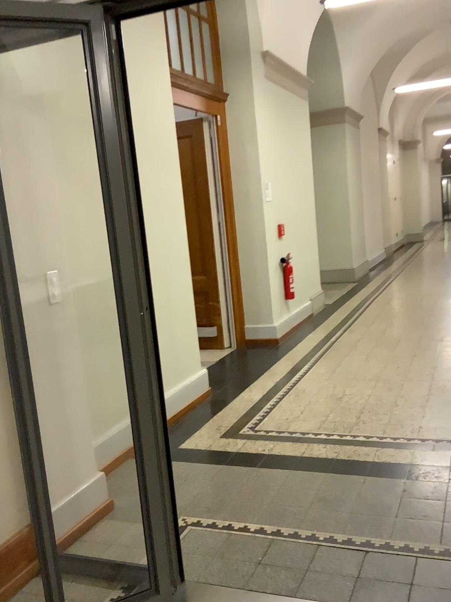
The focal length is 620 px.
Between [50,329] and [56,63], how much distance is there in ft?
2.73

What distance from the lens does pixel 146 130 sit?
4.29 metres

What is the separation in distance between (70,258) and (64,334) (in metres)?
0.25

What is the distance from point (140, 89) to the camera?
4.27m

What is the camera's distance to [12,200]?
1.92 meters

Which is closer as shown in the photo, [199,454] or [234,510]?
[234,510]

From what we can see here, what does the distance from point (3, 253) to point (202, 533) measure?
1.60m

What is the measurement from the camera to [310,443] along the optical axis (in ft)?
12.3

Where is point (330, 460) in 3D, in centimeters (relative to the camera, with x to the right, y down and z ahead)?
(59, 89, 347)

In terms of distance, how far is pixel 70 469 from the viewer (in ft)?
7.89

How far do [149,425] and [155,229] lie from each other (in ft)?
7.51

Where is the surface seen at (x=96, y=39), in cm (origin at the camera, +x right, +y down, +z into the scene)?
(-41, -83, 199)

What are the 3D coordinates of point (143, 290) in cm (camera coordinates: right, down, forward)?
(-29, -3, 219)

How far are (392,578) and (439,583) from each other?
168 mm

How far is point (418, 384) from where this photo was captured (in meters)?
4.64

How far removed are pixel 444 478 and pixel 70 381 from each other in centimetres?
200

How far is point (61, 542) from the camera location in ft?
6.93

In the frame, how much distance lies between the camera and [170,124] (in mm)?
4549

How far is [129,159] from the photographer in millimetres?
2111
